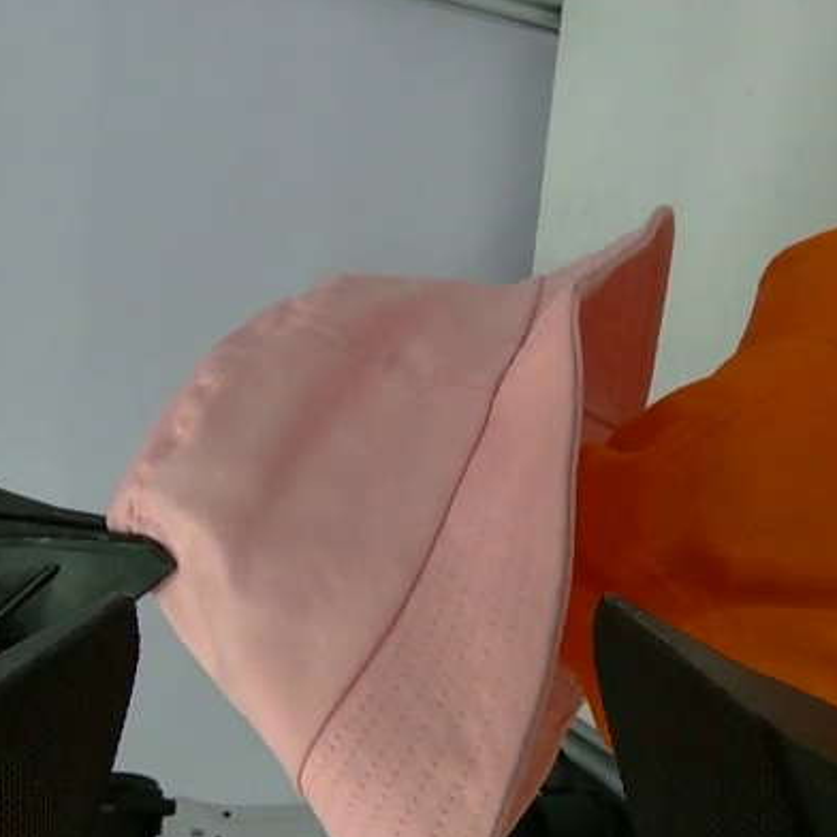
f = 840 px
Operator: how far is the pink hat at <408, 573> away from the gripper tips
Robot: The gap is 2.8 in.
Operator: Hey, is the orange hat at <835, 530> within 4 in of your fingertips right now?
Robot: No
